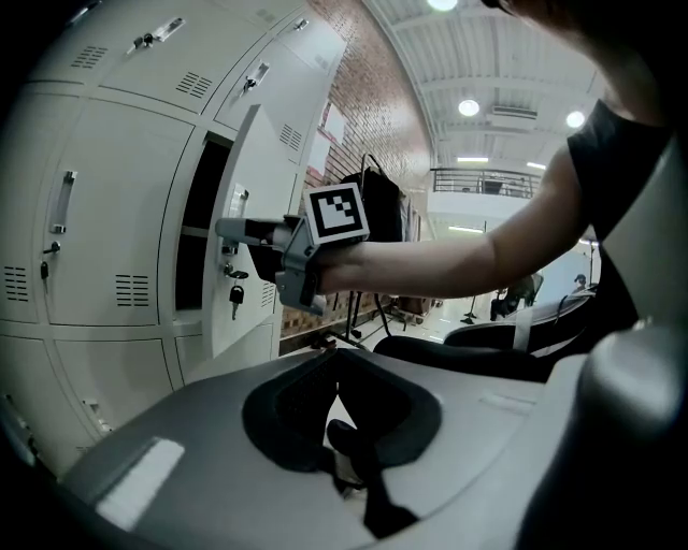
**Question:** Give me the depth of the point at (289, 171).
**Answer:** The image puts the point at (289, 171) at a depth of 33.7 centimetres.

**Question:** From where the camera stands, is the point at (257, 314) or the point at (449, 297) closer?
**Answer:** Between the point at (449, 297) and the point at (257, 314), the nearer to the camera turns out to be the point at (449, 297).

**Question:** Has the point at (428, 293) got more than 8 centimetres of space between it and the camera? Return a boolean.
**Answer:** true

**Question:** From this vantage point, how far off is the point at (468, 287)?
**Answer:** The point at (468, 287) appears at a camera distance of 18.0 centimetres.

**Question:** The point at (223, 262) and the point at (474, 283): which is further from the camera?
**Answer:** Given the point at (223, 262) and the point at (474, 283), the farther one from the lens is the point at (223, 262).

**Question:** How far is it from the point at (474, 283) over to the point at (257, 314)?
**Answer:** The distance from the point at (474, 283) to the point at (257, 314) is 40.5 centimetres.

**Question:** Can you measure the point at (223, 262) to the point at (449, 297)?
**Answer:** A string stretched from the point at (223, 262) to the point at (449, 297) would measure 31.9 centimetres.

